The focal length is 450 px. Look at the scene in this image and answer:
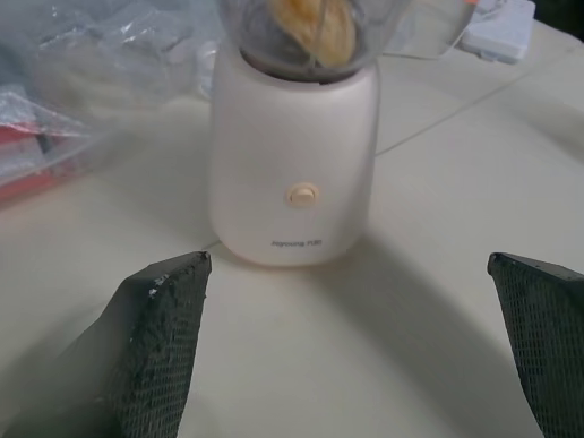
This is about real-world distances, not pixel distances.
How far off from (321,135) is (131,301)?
23.2 centimetres

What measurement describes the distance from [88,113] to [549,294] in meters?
0.461

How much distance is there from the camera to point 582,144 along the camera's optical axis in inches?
20.46

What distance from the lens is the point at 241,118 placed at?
28.8cm

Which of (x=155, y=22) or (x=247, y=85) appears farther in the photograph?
(x=155, y=22)

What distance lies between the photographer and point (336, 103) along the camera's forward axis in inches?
10.96

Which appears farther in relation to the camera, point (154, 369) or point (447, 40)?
point (447, 40)

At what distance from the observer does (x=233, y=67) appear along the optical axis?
0.929 feet

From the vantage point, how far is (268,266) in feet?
1.206

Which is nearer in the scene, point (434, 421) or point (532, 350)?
point (532, 350)

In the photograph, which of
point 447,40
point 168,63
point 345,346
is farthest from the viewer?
point 447,40

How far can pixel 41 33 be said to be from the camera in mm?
452

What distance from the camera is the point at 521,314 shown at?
0.282ft

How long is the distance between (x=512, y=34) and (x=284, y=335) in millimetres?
578

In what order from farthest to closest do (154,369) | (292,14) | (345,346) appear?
(345,346) → (292,14) → (154,369)

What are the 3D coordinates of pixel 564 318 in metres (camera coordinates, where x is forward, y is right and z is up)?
(0.071, 0.045, -0.016)

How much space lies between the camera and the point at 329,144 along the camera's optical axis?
0.966 ft

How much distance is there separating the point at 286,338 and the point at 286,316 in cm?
2.0

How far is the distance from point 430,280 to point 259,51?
221 mm

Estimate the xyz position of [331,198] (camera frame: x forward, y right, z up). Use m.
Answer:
(0.325, 0.028, 0.015)

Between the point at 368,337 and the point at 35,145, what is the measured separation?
328 millimetres

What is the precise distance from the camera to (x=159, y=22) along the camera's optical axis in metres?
0.505

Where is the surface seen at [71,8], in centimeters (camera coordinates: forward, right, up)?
(47.9, -23.1, 22.1)
